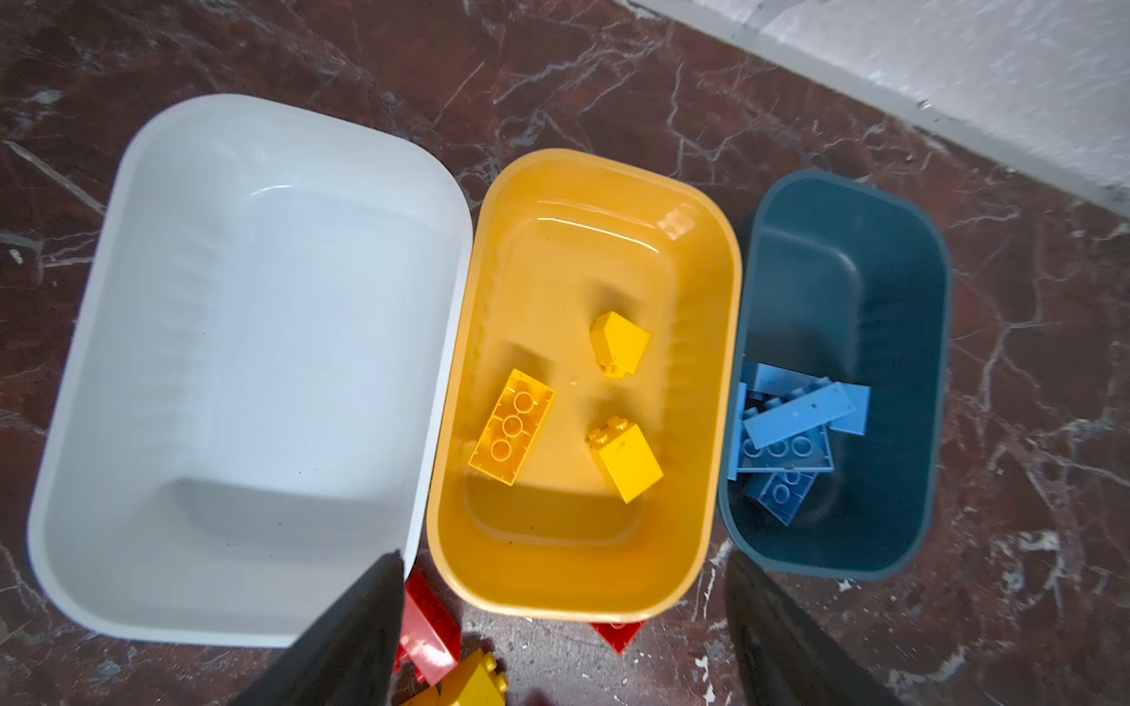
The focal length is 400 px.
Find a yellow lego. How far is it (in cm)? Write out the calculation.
Location: (618, 447)
Opposite edges: (601, 471), (647, 444)
Apparent span = √((647 - 601)² + (471 - 444)²) = 53 px
Physical span ≈ 3.5 cm
Depth = focal length · physical span / apparent span = 400 · 3.5 / 53 = 26.4 cm
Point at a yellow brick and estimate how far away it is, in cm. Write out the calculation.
Location: (618, 336)
Opposite edges: (590, 334), (640, 359)
Apparent span = √((640 - 590)² + (359 - 334)²) = 56 px
Physical span ≈ 3.8 cm
Depth = focal length · physical span / apparent span = 400 · 3.8 / 56 = 27.1 cm
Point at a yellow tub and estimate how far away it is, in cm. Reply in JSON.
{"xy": [598, 236], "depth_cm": 29.4}
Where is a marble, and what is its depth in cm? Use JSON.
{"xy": [492, 79], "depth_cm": 29.0}
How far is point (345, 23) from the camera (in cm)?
27.0
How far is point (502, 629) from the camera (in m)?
0.275
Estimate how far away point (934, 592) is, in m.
0.351
